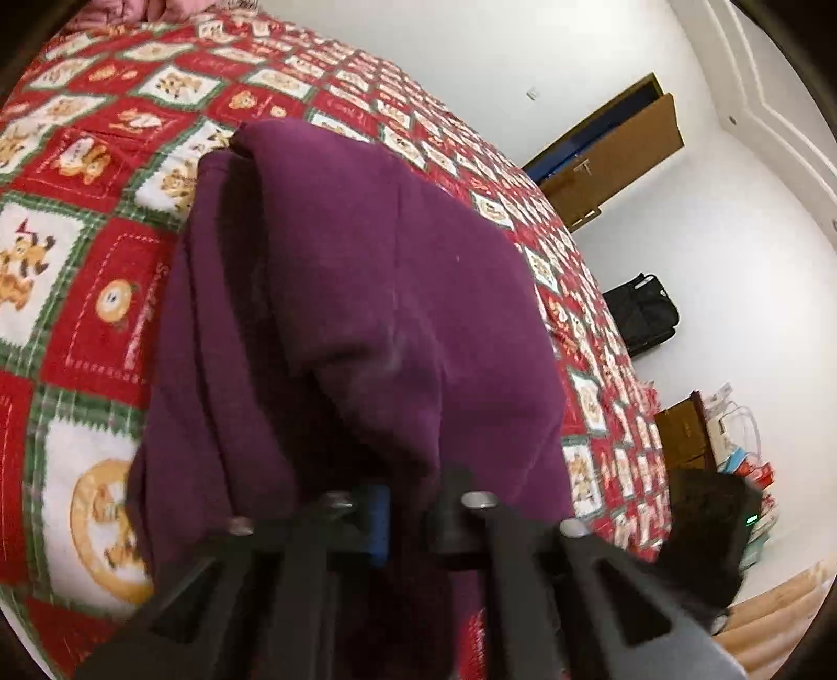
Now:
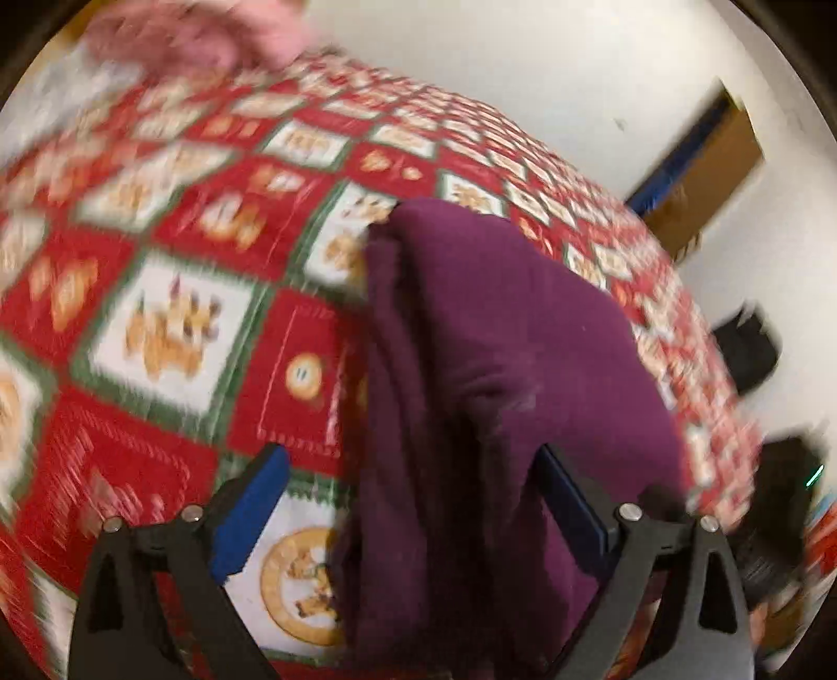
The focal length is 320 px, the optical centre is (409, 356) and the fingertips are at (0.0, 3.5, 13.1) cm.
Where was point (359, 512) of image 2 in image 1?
[146, 439]
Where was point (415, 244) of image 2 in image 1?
[258, 156]
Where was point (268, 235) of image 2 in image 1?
[112, 170]
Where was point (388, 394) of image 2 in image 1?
[186, 308]
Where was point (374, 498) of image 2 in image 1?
[161, 424]
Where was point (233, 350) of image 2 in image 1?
[56, 282]
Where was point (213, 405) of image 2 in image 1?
[32, 337]
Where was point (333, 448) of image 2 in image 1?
[131, 373]
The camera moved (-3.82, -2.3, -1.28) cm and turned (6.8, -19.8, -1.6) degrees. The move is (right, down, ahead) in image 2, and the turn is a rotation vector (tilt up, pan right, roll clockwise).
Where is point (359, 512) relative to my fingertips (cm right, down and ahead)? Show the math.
Same point in image 1: (146, 439)
Lens distortion: too large to triangulate
Depth by eye ≈ 11.1 cm
Right of the camera ≈ -1.9 cm
Down from the camera ≈ 5.9 cm
Offset = (right, down, depth) - fingertips = (-1.9, 5.9, 11.1) - (0.0, 3.5, 13.1) = (-1.9, 2.4, -2.0) cm
Would the fingertips close on that exact spot? no
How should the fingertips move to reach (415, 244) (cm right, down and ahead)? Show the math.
Same point in image 1: (258, 156)
Lens distortion: too large to triangulate
Depth by eye ≈ 15.8 cm
Right of the camera ≈ 0.3 cm
Down from the camera ≈ -5.8 cm
Offset = (right, down, depth) - fingertips = (0.3, -5.8, 15.8) - (0.0, 3.5, 13.1) = (0.3, -9.3, 2.7) cm
Would the fingertips close on that exact spot? no
